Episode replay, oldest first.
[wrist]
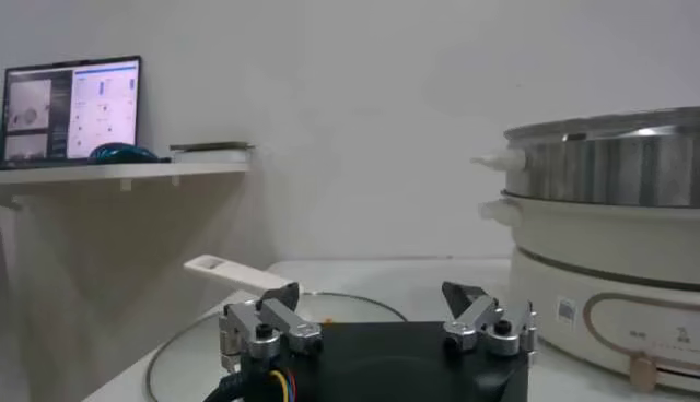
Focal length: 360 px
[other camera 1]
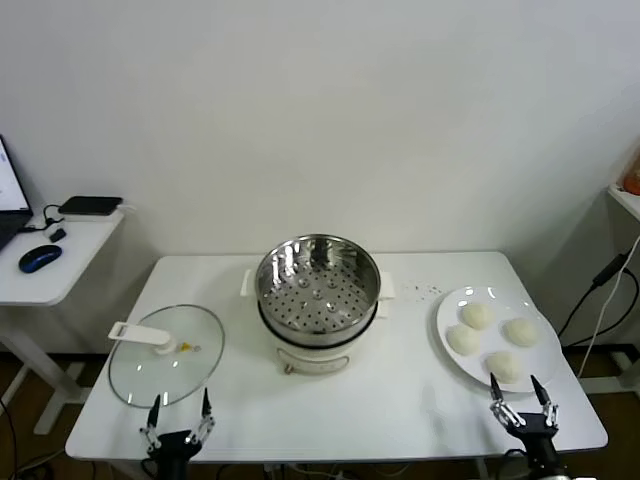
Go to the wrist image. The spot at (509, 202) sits 15.8 inches from the camera.
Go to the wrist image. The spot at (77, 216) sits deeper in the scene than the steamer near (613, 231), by 25.5 inches.
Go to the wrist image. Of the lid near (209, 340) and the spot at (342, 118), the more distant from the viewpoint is the spot at (342, 118).
